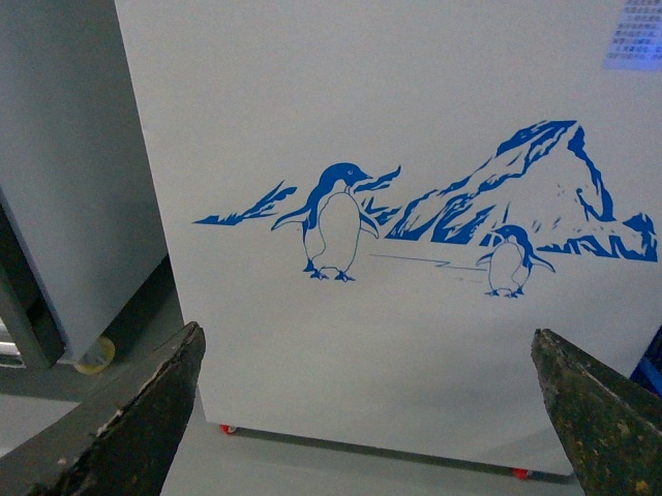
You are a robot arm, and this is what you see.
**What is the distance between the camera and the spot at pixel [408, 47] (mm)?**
291 millimetres

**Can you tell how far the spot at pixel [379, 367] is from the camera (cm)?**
45.5 centimetres

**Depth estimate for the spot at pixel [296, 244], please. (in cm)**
38.7 centimetres

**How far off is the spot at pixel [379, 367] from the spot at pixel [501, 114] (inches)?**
11.1 inches

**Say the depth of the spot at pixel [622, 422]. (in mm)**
72 millimetres

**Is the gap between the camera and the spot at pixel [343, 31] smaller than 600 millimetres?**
Yes

